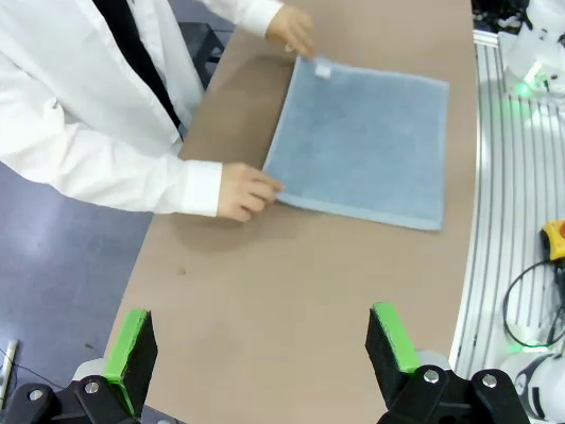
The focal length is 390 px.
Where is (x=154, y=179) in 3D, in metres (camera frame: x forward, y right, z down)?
(0.555, -0.191, -0.049)

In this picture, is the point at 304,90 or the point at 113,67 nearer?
the point at 113,67

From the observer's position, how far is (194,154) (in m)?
0.787

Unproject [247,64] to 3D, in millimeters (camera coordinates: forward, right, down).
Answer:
(858, -78, -346)

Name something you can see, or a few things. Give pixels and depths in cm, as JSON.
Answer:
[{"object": "matt counter", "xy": [273, 267], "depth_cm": 66.8}]

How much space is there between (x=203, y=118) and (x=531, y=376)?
2.691ft

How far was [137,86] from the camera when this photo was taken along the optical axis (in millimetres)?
574

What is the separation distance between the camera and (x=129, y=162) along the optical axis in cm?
53.8

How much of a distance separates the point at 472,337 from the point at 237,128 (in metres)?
0.652

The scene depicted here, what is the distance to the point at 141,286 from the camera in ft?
2.285

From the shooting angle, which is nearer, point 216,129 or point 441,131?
point 441,131

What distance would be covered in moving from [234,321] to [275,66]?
0.561m

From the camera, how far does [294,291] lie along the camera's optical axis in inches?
25.42

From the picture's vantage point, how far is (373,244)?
652mm

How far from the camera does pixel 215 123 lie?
0.808 m

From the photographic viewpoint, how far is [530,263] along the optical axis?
0.714 m

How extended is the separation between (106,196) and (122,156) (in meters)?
0.065

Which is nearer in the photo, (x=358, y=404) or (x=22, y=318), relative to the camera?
(x=358, y=404)
